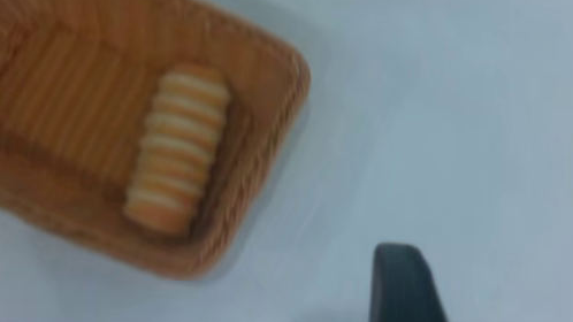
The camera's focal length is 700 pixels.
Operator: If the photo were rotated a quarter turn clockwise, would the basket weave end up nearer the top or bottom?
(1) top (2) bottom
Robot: 1
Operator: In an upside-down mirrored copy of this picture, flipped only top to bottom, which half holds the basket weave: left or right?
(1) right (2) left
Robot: 2
